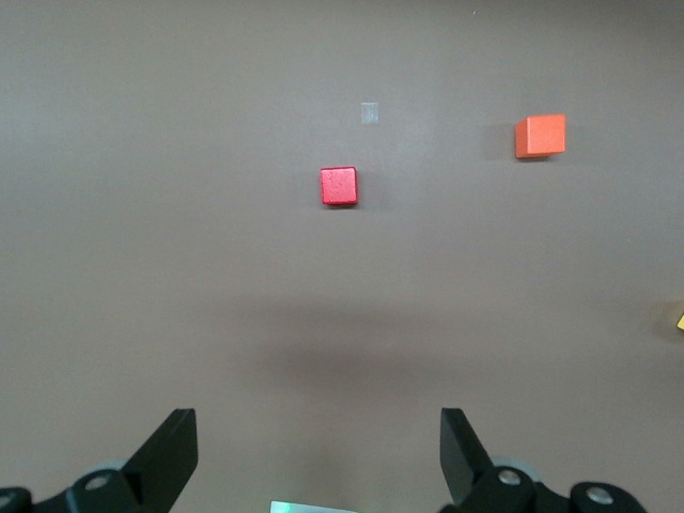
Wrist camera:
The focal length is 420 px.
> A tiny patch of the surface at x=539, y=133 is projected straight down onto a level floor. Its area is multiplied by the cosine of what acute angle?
2 degrees.
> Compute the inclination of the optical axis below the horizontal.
82 degrees.
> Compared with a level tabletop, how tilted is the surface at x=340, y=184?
1 degree.
